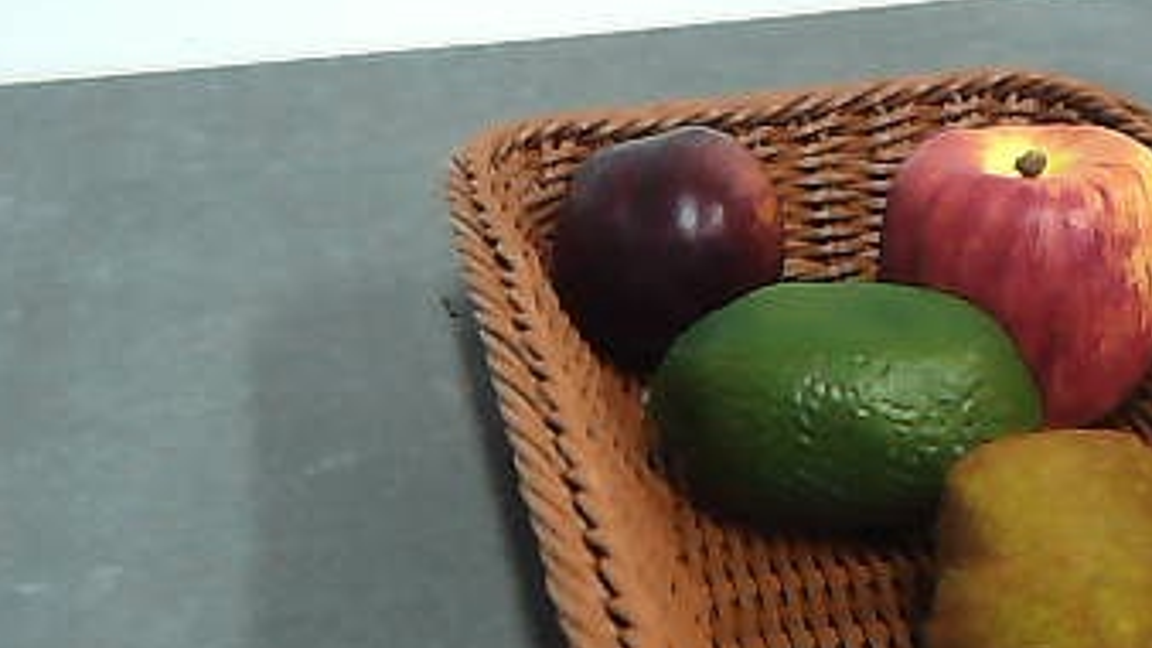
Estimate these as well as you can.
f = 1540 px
Q1. How wide do my fingers need to spread to hold the green fruit at (819, 404)? (Unit: centimetres)
A1. The green fruit at (819, 404): about 5.3 centimetres.

